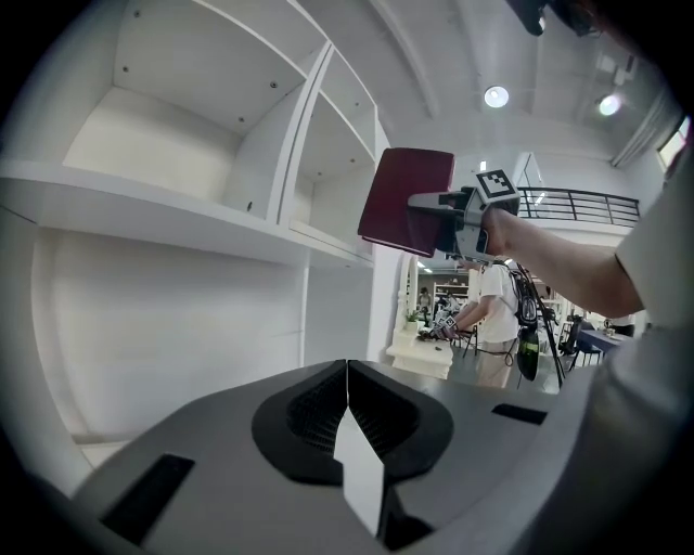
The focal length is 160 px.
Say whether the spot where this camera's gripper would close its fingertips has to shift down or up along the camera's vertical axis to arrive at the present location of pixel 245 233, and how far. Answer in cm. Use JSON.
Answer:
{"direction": "up", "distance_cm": 11.0}

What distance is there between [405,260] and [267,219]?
1368 mm

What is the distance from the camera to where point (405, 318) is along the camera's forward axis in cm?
137.2

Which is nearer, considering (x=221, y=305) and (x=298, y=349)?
(x=221, y=305)

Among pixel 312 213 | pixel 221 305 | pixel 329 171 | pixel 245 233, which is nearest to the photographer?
pixel 245 233

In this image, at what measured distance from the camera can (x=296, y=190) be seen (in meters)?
0.499

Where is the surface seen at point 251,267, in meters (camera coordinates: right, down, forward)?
(-0.261, -0.032, 0.407)

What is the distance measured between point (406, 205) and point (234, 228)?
28.8cm

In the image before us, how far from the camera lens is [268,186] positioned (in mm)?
183

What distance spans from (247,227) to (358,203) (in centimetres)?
36.5

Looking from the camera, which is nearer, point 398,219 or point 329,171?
point 398,219

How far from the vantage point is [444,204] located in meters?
0.237

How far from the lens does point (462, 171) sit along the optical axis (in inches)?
136.95

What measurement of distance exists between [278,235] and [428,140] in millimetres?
5017

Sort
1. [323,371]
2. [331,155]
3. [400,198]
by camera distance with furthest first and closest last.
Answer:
[331,155] → [400,198] → [323,371]

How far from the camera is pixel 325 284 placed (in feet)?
1.684

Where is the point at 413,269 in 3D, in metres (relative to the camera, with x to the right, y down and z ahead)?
(0.718, -0.105, 1.705)

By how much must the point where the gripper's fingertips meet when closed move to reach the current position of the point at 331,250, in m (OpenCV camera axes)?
(-0.036, -0.102, 0.168)

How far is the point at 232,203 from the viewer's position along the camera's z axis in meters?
0.258

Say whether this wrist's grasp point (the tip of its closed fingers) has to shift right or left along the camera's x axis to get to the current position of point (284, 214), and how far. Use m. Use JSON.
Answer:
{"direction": "left", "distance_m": 0.089}

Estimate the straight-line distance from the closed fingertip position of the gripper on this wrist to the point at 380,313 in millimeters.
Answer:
1007

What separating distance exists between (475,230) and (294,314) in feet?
1.788

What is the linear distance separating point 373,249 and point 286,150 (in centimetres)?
30.3

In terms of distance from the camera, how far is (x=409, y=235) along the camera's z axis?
11.41 inches

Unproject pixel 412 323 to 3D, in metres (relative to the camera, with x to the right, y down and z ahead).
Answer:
(0.583, 0.400, 1.385)

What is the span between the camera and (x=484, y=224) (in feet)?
0.684
